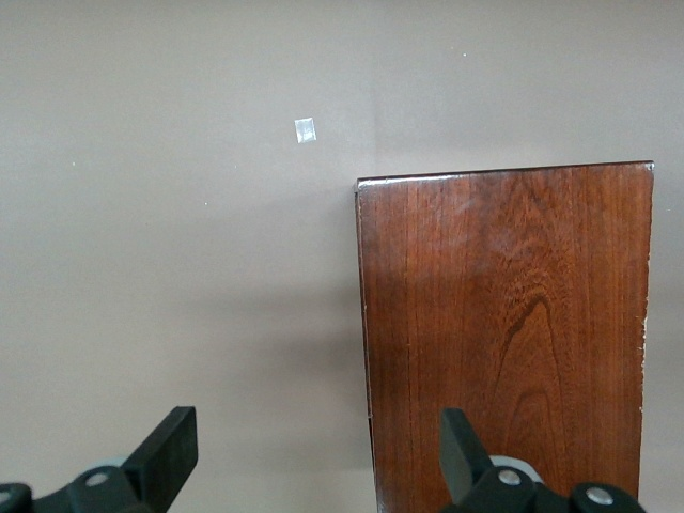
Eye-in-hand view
| depth to point x=312, y=62 | 21.1 inches |
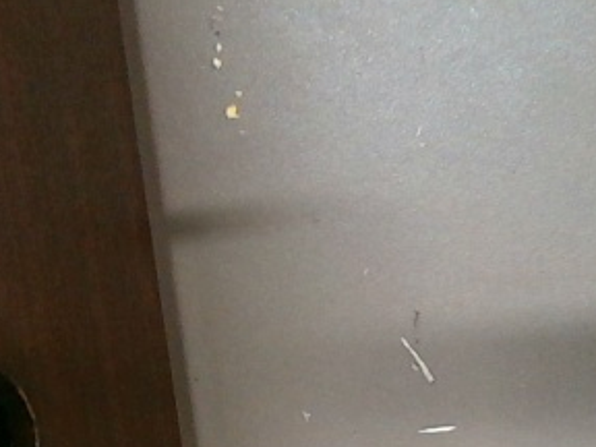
| depth to point x=234, y=172 | 10.6 inches |
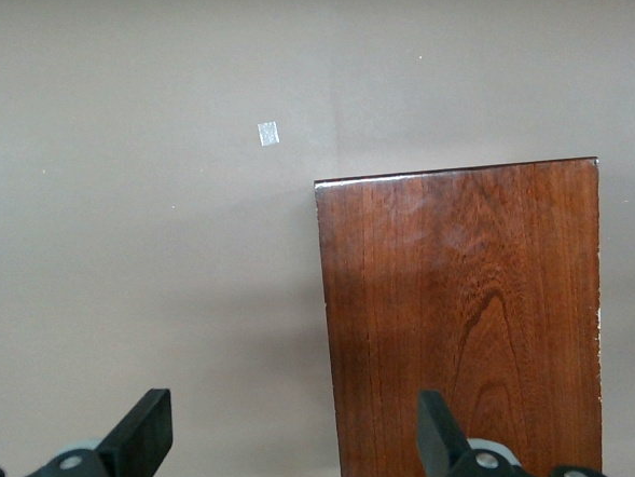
| depth to point x=164, y=21 | 21.9 inches |
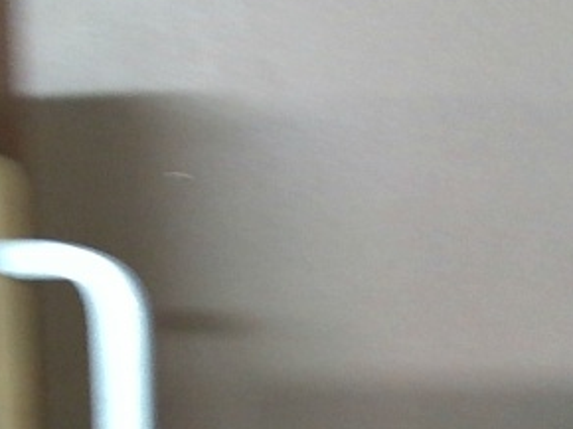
| depth to point x=265, y=356 | 12.5 inches |
